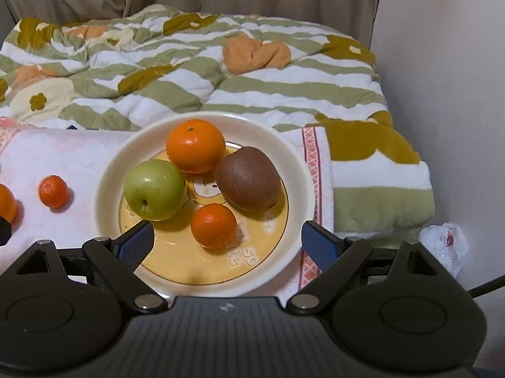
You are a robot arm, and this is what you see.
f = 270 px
Pulling the smooth green apple toward the side edge of the photo it's closest to: right or left?

Left

If the fuzzy brown oval kiwi were nudged slightly to the left in the image, would the gap between it and the smooth green apple in the photo shrink?

Yes

